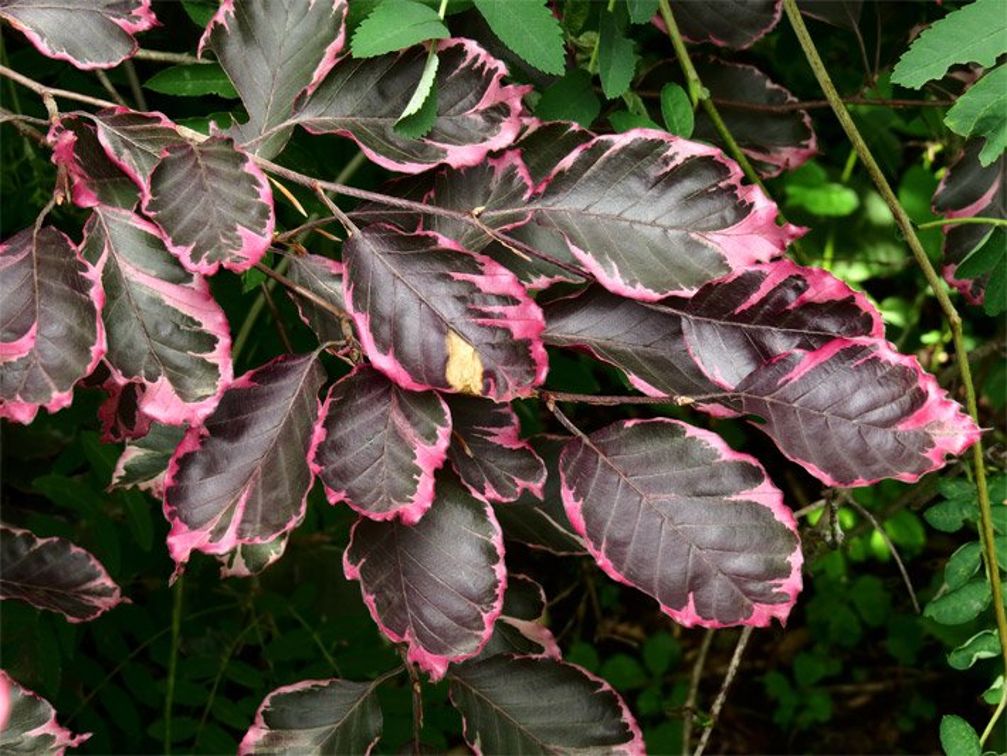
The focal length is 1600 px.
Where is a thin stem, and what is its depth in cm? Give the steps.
Position in the image: (173, 660)
Opposite edges: (165, 752), (179, 576)
Apparent span = √((179 − 165)² + (752 − 576)²) = 177 px
Physical span ≈ 6.5 cm
Distance = focal length × physical span / apparent span = 1600 × 6.5 / 177 = 58.8 cm
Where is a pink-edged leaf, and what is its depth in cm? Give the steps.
Position in the image: (657, 214)
Opposite edges: (487, 214), (799, 234)
Apparent span = √((799 − 487)² + (234 − 214)²) = 313 px
Physical span ≈ 8.0 cm
Distance = focal length × physical span / apparent span = 1600 × 8.0 / 313 = 40.9 cm
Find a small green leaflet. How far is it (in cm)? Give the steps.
Position in the image: (192, 81)
Opposite edges: (148, 80), (233, 85)
Apparent span = √((233 − 148)² + (85 − 80)²) = 85 px
Physical span ≈ 2.5 cm
Distance = focal length × physical span / apparent span = 1600 × 2.5 / 85 = 47.1 cm
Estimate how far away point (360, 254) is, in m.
0.402
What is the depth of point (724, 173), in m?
0.407
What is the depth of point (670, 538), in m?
0.400
